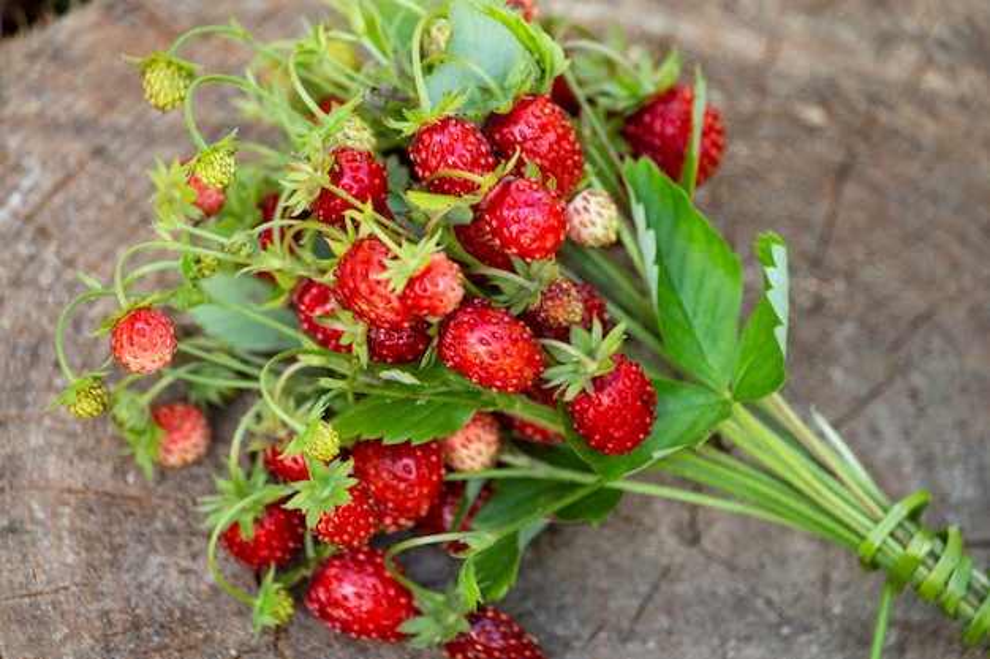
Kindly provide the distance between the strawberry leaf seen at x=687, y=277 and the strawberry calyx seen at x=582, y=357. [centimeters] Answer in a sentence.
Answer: It's about 3.7 cm.
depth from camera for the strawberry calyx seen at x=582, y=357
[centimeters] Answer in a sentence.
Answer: I'd say 25.5 cm.
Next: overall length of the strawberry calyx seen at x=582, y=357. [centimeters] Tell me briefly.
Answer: 1.4 cm, roughly.
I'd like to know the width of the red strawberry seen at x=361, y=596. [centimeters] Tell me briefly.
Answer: Approximately 1.3 cm.
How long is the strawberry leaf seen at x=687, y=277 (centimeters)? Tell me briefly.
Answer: 3.7 cm, roughly.
